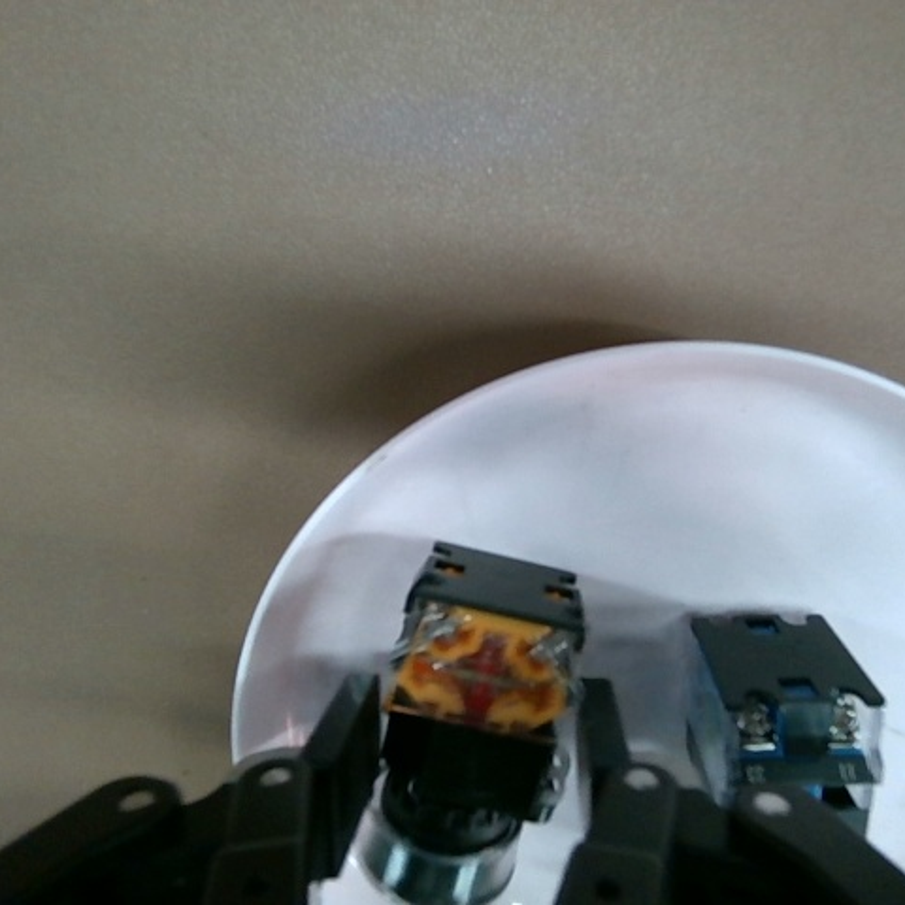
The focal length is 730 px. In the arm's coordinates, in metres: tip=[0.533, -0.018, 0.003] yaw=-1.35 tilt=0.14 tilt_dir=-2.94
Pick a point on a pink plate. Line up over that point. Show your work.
Pink plate: pixel (713, 453)
Where the gripper would land: (480, 721)
Offset right in the picture ≈ 0.050 m
Offset up in the picture ≈ 0.060 m
Picture right, in the arm's axes = (cos(yaw), sin(yaw)) = (cos(-1.35), sin(-1.35)) = (0.219, -0.976)
Picture up, in the arm's axes = (-sin(yaw), cos(yaw)) = (0.976, 0.219)
Move = offset right · picture right + offset up · picture up = 0.050 · (0.219, -0.976) + 0.060 · (0.976, 0.219) = (0.070, -0.036) m
Target = tip + move = (0.533, -0.018) + (0.070, -0.036) = (0.603, -0.054) m
Distance to move = √(0.070² + (-0.036)²) = 0.079 m
Lined up before the move (within 0.02 m)? 0.079 ≥ 0.02, so no
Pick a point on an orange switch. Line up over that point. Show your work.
Orange switch: pixel (483, 675)
Where the gripper would land: (480, 721)
Offset right in the picture ≈ 0.003 m
Offset up in the picture ≈ 0.026 m
Picture right, in the arm's axes = (cos(yaw), sin(yaw)) = (cos(-1.35), sin(-1.35)) = (0.219, -0.976)
Picture up, in the arm's axes = (-sin(yaw), cos(yaw)) = (0.976, 0.219)
Move = offset right · picture right + offset up · picture up = 0.003 · (0.219, -0.976) + 0.026 · (0.976, 0.219) = (0.026, 0.003) m
Target = tip + move = (0.533, -0.018) + (0.026, 0.003) = (0.559, -0.015) m
Distance to move = √(0.026² + 0.003²) = 0.026 m
Lined up before the move (within 0.02 m)? 0.026 ≥ 0.02, so no
